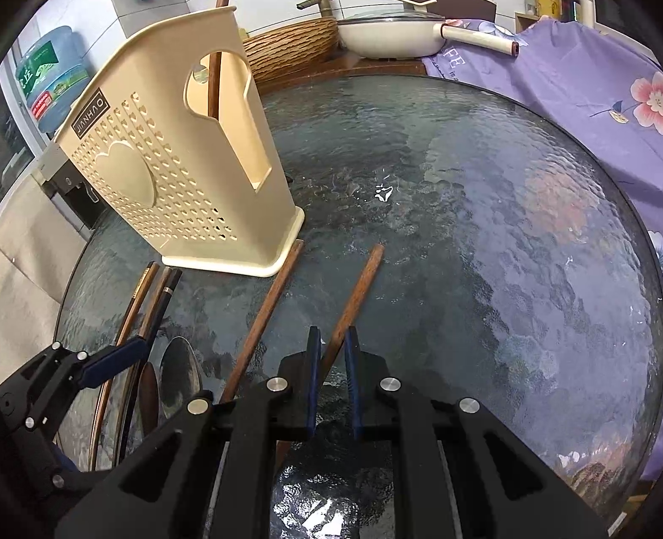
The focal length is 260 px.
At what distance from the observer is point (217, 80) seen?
0.092m

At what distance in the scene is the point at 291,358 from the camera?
9.3 centimetres

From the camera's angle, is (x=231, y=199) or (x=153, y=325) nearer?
(x=231, y=199)

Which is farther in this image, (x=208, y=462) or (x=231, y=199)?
(x=231, y=199)

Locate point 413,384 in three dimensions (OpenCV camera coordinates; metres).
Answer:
(0.040, 0.056, 0.113)

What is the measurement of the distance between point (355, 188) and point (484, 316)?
136 millimetres

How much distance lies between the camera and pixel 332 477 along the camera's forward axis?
0.094 meters

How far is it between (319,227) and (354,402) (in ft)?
0.435

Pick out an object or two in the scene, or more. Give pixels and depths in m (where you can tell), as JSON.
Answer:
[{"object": "round glass table", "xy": [500, 206]}, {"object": "cream perforated utensil holder", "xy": [175, 164], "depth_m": 0.095}, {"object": "water bottle", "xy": [49, 79]}, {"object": "wicker basket", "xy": [289, 46], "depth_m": 0.458}, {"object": "brown chopstick", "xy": [357, 290], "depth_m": 0.146}, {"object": "white pan", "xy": [390, 37]}]

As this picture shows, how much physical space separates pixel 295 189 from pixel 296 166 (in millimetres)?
39

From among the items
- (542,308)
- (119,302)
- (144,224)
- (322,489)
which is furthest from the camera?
(119,302)

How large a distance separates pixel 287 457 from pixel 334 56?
862 mm

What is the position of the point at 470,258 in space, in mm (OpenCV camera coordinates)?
(85, -6, 143)

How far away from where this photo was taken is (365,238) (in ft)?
0.557

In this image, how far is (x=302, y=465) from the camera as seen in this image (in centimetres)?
10.0

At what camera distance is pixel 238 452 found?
1.96 inches

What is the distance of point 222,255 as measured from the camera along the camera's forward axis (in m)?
0.164

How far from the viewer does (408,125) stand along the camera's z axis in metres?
0.250
